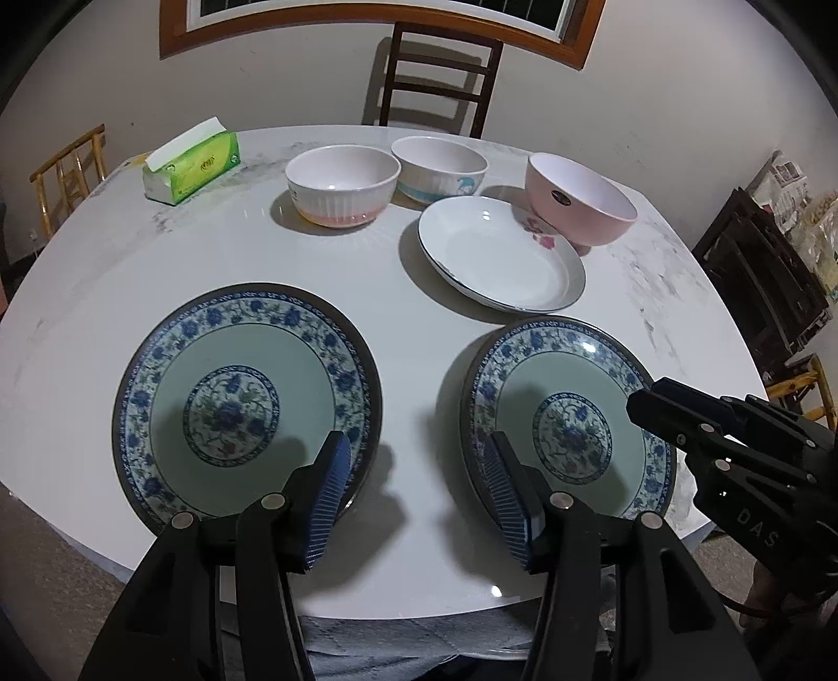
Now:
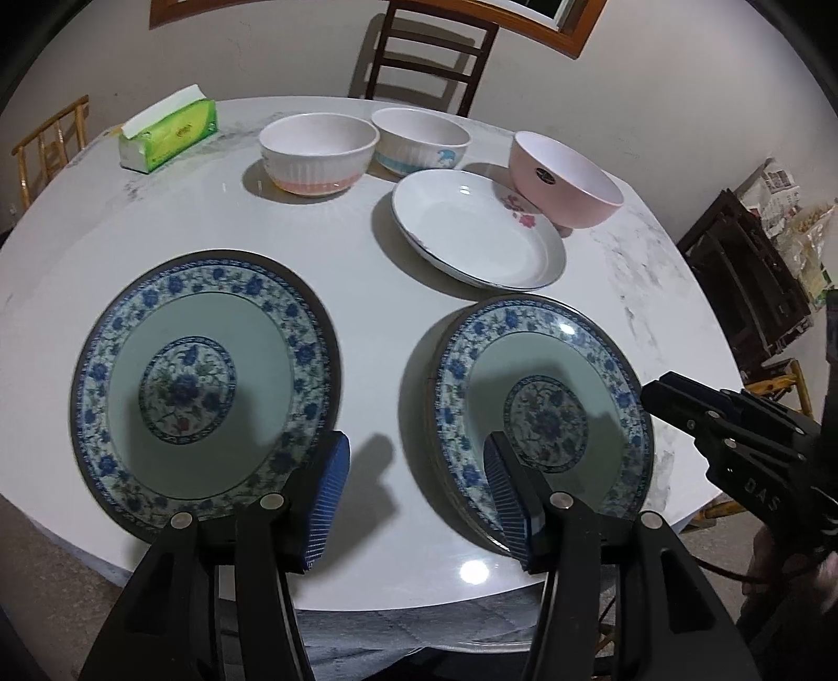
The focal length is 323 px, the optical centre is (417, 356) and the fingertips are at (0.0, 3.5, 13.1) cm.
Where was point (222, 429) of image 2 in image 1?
[268, 452]
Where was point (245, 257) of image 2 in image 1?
[282, 290]
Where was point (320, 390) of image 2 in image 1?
[361, 414]
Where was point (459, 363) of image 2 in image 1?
[489, 385]
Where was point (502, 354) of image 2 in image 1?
[528, 374]
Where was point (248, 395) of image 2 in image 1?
[292, 421]
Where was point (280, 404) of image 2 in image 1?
[324, 428]
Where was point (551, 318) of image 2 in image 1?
[573, 337]
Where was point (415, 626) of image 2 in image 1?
[450, 634]
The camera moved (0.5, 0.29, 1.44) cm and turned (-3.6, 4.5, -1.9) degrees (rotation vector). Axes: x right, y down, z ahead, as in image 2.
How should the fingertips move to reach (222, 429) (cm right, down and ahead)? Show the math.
In image 1: (268, 452)
Lens distortion: too large to triangulate
Depth ≈ 15.8 cm
Right of the camera ≈ -11.2 cm
Down from the camera ≈ 4.2 cm
From the fingertips = (right, down, depth) - fingertips = (-11.2, 4.2, 15.8) - (0.0, 3.5, 13.1) = (-11.2, 0.7, 2.7) cm
Between the fingers? no
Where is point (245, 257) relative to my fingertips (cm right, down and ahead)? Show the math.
In image 1: (282, 290)
Lens distortion: too large to triangulate
Depth ≈ 19.9 cm
Right of the camera ≈ -12.2 cm
Down from the camera ≈ -7.0 cm
From the fingertips = (right, down, depth) - fingertips = (-12.2, -7.0, 19.9) - (0.0, 3.5, 13.1) = (-12.2, -10.5, 6.8) cm
Between the fingers? no
